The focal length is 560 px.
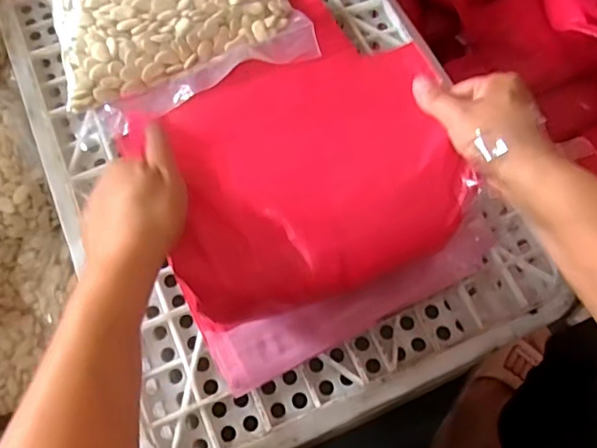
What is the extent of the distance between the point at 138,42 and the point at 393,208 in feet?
1.02

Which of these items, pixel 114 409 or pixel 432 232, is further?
pixel 432 232

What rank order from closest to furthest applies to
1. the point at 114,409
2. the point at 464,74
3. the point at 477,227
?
1. the point at 114,409
2. the point at 477,227
3. the point at 464,74

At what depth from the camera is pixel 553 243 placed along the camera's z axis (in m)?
0.37

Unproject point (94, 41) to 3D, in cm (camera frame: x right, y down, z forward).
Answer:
(-19.8, -17.8, 53.8)

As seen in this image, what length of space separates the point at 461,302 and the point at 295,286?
17.3cm

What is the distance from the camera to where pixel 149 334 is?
18.66 inches

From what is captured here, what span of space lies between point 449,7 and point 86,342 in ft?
2.41

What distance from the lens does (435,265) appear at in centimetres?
49.0

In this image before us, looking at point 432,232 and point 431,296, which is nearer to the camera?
point 432,232

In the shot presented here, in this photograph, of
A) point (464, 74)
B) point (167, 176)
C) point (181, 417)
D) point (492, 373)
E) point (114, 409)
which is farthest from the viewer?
point (464, 74)

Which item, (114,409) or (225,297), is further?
(225,297)

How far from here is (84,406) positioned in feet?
0.91

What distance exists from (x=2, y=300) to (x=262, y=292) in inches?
16.82

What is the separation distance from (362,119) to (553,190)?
0.14 meters

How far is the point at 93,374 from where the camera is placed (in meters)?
0.28

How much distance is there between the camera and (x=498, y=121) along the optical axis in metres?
0.37

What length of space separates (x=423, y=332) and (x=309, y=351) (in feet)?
0.33

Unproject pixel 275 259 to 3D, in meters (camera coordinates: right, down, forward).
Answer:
(-0.016, 0.025, 0.386)

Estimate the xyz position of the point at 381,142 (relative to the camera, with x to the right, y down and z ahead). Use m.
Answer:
(0.061, -0.060, 0.407)

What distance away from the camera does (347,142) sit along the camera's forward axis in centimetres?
40.4

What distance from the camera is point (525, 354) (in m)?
0.73

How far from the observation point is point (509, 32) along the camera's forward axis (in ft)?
2.67
